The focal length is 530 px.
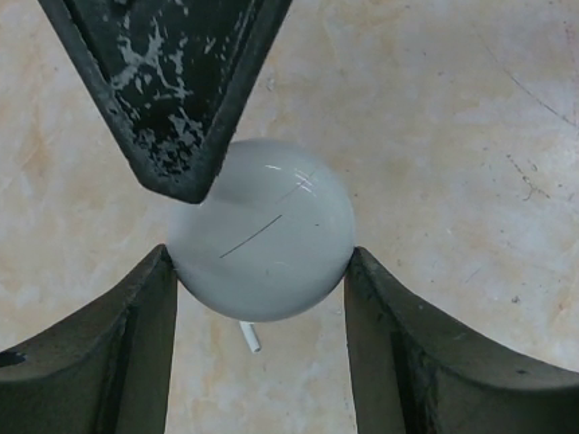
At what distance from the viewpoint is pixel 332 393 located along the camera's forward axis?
12.43 inches

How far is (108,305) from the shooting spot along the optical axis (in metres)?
0.100

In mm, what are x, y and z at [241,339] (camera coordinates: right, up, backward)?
(-31, -78, -338)

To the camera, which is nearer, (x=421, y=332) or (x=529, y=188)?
(x=421, y=332)

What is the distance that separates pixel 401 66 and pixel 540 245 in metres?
0.133

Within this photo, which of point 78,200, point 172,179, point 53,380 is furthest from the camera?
point 78,200

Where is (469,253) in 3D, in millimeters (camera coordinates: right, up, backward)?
(101, -20, -303)

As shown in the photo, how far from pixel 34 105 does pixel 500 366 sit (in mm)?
436

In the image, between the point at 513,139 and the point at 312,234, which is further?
the point at 513,139

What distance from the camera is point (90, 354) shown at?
0.253 feet

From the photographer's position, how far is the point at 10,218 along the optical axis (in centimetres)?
41.0

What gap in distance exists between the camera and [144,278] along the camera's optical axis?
0.116 m

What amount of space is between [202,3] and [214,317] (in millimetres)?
288

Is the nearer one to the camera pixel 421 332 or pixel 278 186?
pixel 421 332

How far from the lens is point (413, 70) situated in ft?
1.071

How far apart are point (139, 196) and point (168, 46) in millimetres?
310

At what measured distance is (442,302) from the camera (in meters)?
0.304

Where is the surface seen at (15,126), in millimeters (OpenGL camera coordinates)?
(-229, 75, -423)

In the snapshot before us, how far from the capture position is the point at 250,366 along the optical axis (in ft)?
1.092

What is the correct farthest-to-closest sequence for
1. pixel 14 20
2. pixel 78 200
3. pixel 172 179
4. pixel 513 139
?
pixel 14 20, pixel 78 200, pixel 513 139, pixel 172 179

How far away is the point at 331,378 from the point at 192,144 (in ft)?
0.846

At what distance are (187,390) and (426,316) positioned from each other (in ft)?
0.913

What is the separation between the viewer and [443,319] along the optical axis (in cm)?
9.8
